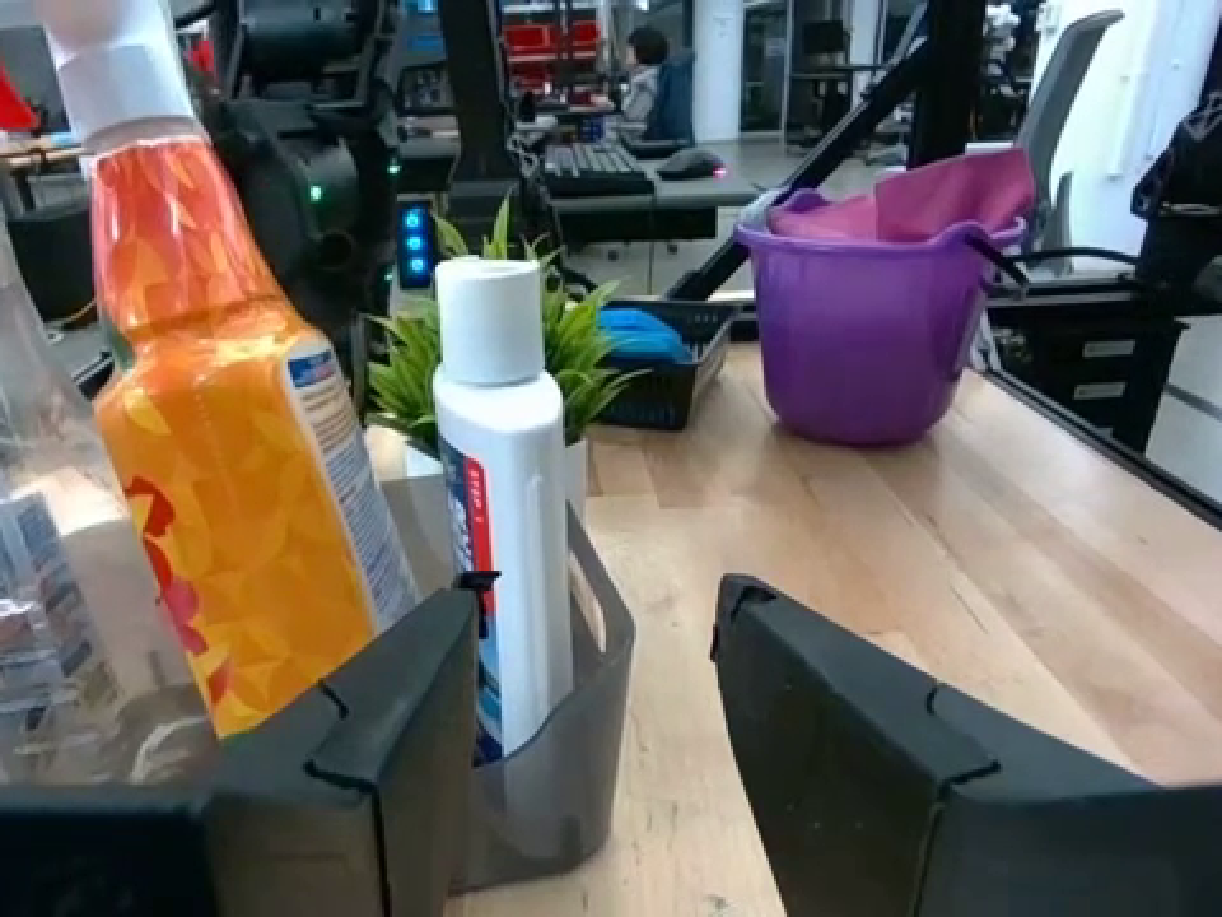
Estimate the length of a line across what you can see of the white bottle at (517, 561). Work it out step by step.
True size ~ 12.7 cm
Edge pixels: (480, 262), (538, 727)
Size in the image = sqrt((538 - 480)**2 + (727 - 262)**2) = 469 px
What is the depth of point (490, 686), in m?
0.24
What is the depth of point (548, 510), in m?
0.21
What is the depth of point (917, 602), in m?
0.37
